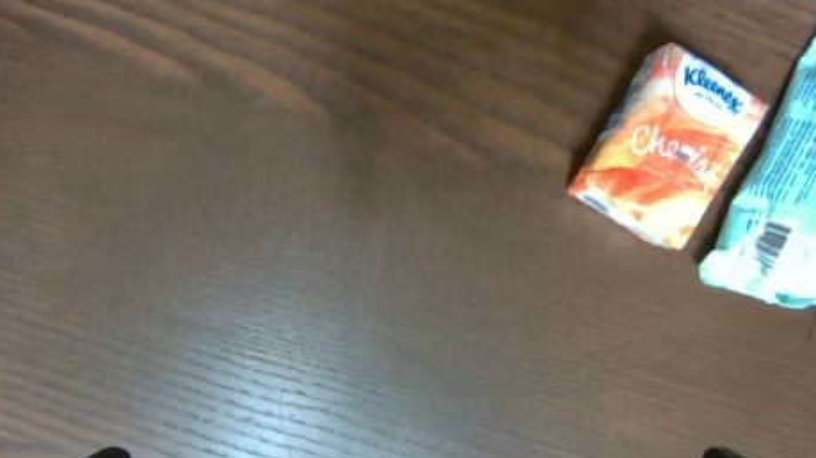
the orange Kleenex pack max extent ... 7.4 cm
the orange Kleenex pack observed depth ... 23.9 cm
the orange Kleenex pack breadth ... 5.2 cm
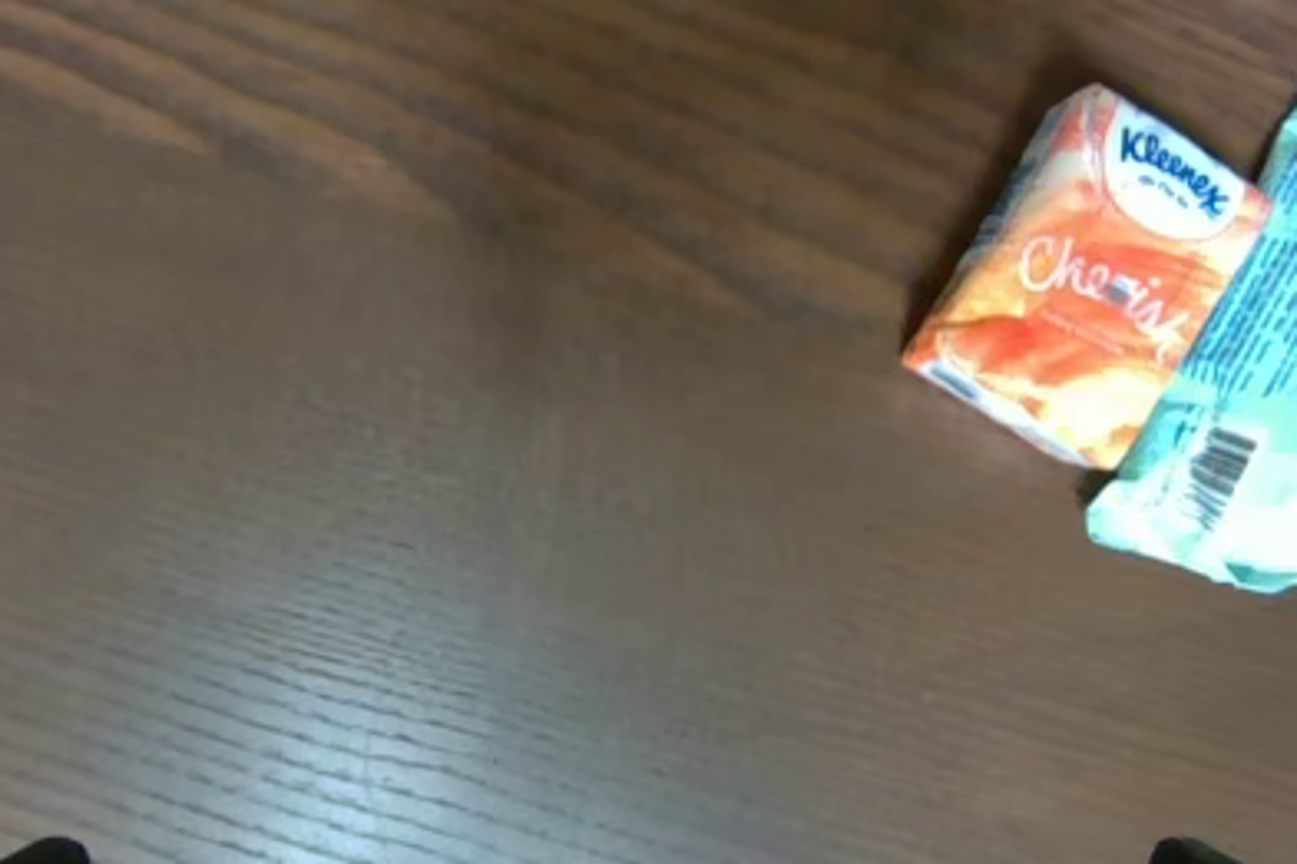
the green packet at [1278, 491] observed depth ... 24.8 cm
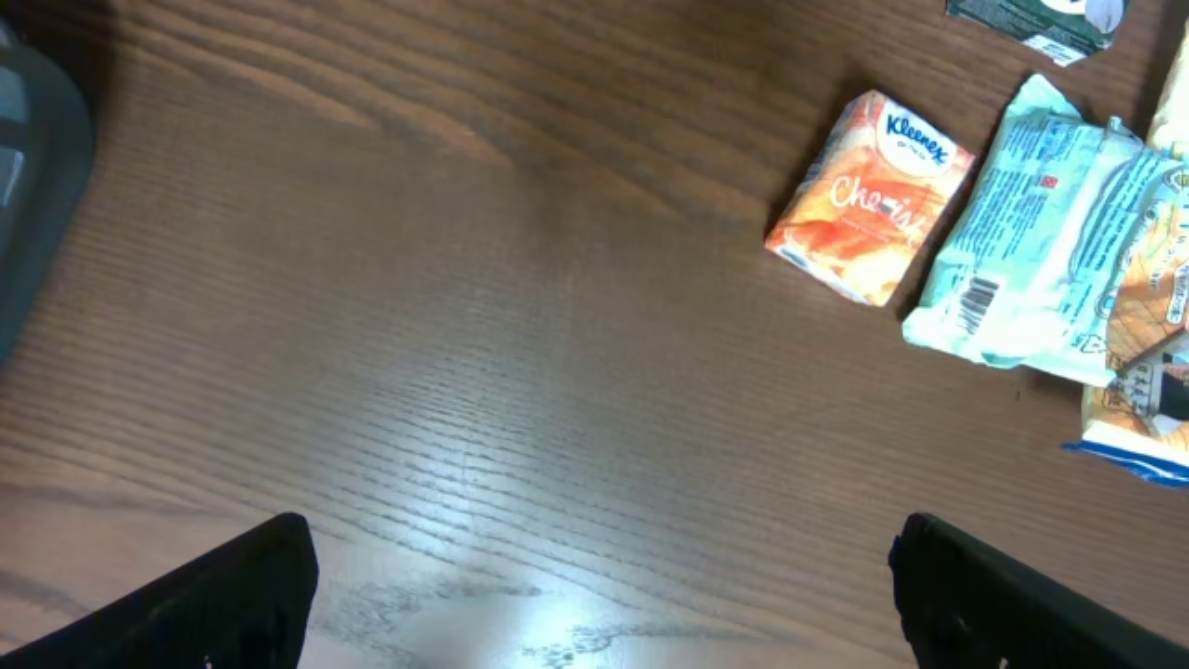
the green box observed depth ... 24.9 cm
